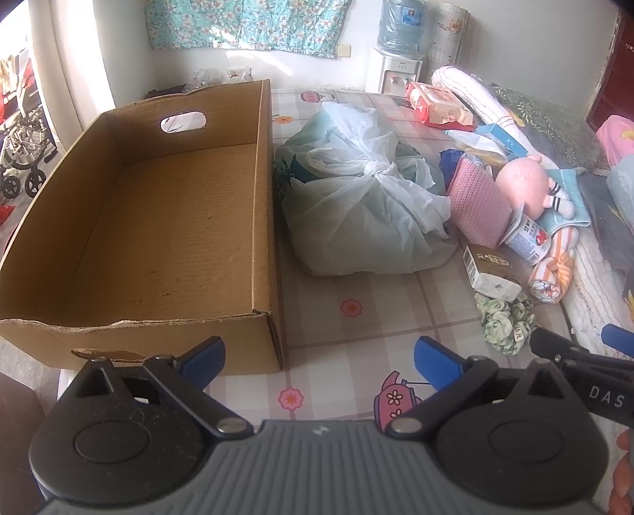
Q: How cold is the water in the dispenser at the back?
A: I can't tell the water's temperature from a photo.
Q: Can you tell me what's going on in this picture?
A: A gripper with blue-tipped jaws faces an open, empty cardboard box, a knotted white plastic bag and a pile of small items on a checked surface, with a water dispenser behind.
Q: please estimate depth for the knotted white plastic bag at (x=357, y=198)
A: About 271 millimetres.
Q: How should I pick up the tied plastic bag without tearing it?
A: Gently, by the knot, supporting the bottom.
